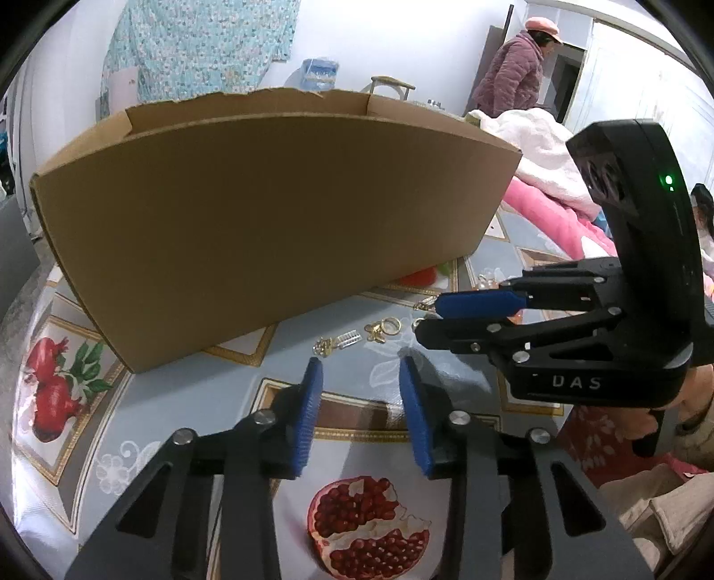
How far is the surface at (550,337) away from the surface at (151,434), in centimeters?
I get 16.4cm.

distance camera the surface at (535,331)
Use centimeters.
Somewhere near 8.4cm.

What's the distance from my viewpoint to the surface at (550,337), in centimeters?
Looks like 7.9cm.

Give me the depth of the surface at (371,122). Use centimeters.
The surface at (371,122) sits about 8.1cm away.

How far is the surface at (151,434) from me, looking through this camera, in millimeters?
The surface at (151,434) sits about 83mm away.

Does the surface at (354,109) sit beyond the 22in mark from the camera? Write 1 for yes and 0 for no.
0

